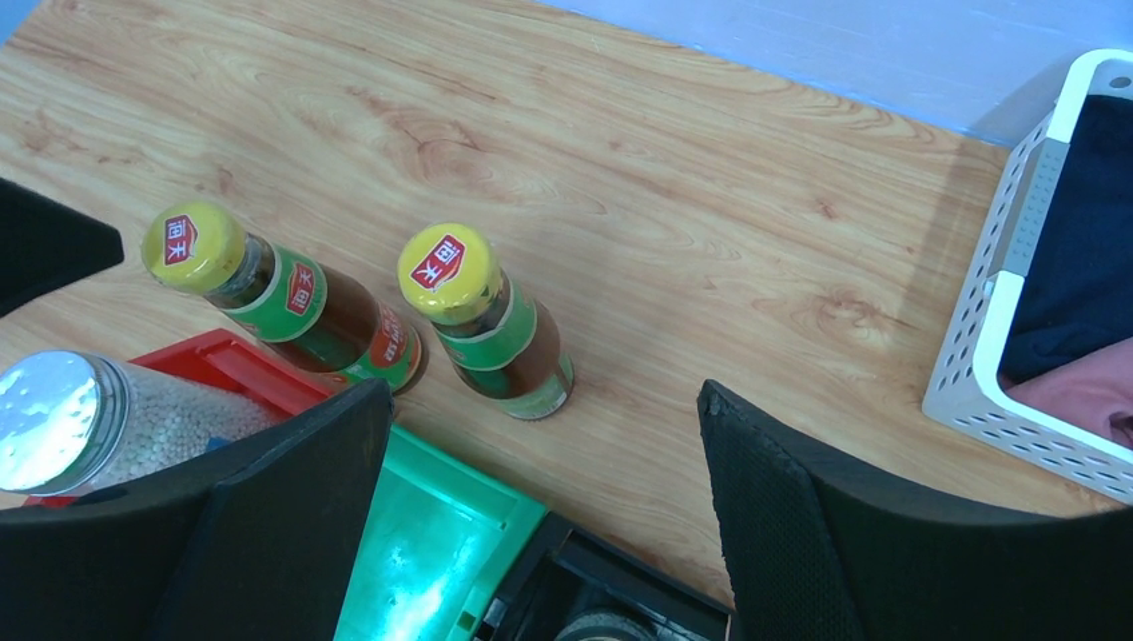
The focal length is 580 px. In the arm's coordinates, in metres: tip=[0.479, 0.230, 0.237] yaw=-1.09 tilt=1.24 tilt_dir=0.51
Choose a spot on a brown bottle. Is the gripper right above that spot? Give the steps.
Brown bottle: at (497, 330)
Going straight down, the gripper lands at: (587, 476)
Error right in the image ≈ -0.024 m
Error up in the image ≈ 0.036 m
Image right, in the arm's axes = (cos(yaw), sin(yaw)) = (cos(-1.09), sin(-1.09)) = (0.462, -0.887)
Image up, in the arm's axes = (-sin(yaw), cos(yaw)) = (0.887, 0.462)
Move = error right * image right + error up * image up = -0.024 * (0.462, -0.887) + 0.036 * (0.887, 0.462) = (0.021, 0.038) m
New position = tip + move = (0.479, 0.230) + (0.021, 0.038) = (0.500, 0.268) m
Length of the move = sqrt(0.021^2 + 0.038^2) = 0.043 m
Lined up (within 0.02 m)? 0.043 >= 0.02, so no
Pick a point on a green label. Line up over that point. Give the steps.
Green label: at (285, 310)
Going straight down, the gripper lands at: (587, 476)
Error right in the image ≈ -0.118 m
Error up in the image ≈ 0.053 m
Image right, in the arm's axes = (cos(yaw), sin(yaw)) = (cos(-1.09), sin(-1.09)) = (0.462, -0.887)
Image up, in the arm's axes = (-sin(yaw), cos(yaw)) = (0.887, 0.462)
Move = error right * image right + error up * image up = -0.118 * (0.462, -0.887) + 0.053 * (0.887, 0.462) = (-0.008, 0.129) m
New position = tip + move = (0.479, 0.230) + (-0.008, 0.129) = (0.471, 0.359) m
Length of the move = sqrt((-0.008)^2 + 0.129^2) = 0.129 m
Lined up before the move (within 0.02 m)? 0.129 >= 0.02, so no
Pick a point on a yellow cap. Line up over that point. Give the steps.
Yellow cap: at (194, 237)
Going straight down, the gripper lands at: (587, 476)
Error right in the image ≈ -0.126 m
Error up in the image ≈ 0.063 m
Image right, in the arm's axes = (cos(yaw), sin(yaw)) = (cos(-1.09), sin(-1.09)) = (0.462, -0.887)
Image up, in the arm's axes = (-sin(yaw), cos(yaw)) = (0.887, 0.462)
Move = error right * image right + error up * image up = -0.126 * (0.462, -0.887) + 0.063 * (0.887, 0.462) = (-0.002, 0.141) m
New position = tip + move = (0.479, 0.230) + (-0.002, 0.141) = (0.477, 0.371) m
Length of the move = sqrt((-0.002)^2 + 0.141^2) = 0.141 m
Lined up before the move (within 0.02 m)? 0.141 >= 0.02, so no
